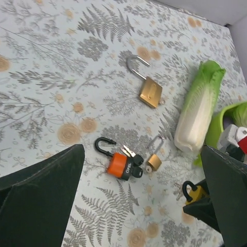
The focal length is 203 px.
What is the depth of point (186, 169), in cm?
50.6
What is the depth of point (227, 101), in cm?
69.6
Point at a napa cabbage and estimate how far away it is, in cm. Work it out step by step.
Location: (197, 110)
Edges: (184, 101), (213, 110)
Span in the image = √((213 − 184)² + (110 − 101)²) = 30 px
Real span ≈ 7.7 cm
Distance = focal length × real span ÷ span in the image = 203 × 7.7 ÷ 30 = 52.1 cm
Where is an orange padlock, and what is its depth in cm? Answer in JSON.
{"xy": [119, 165], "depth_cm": 37.8}
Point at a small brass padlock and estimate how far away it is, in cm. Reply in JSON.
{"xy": [154, 162], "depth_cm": 43.9}
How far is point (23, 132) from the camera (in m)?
0.322
